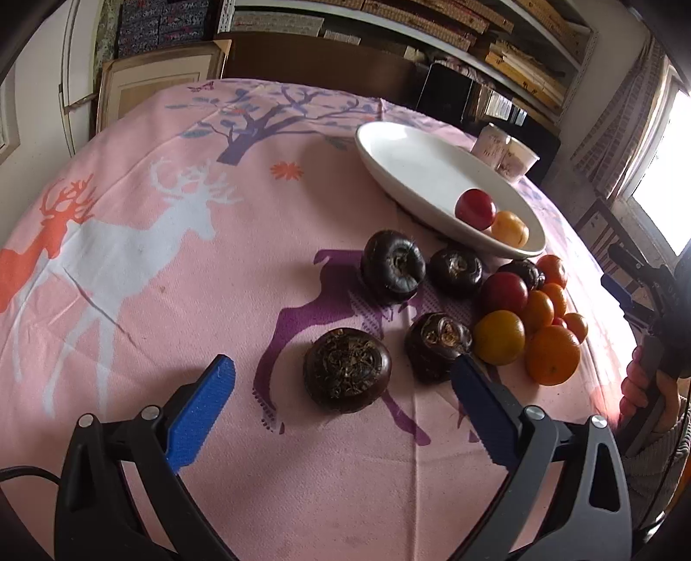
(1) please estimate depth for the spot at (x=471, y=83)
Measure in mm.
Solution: 840 mm
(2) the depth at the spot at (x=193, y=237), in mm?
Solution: 157 mm
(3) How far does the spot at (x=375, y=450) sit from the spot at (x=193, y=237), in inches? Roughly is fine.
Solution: 7 in
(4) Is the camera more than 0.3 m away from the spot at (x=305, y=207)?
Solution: no
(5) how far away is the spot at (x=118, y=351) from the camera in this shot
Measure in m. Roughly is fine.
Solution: 0.10 m
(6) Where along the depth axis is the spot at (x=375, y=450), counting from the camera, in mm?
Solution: 109 mm
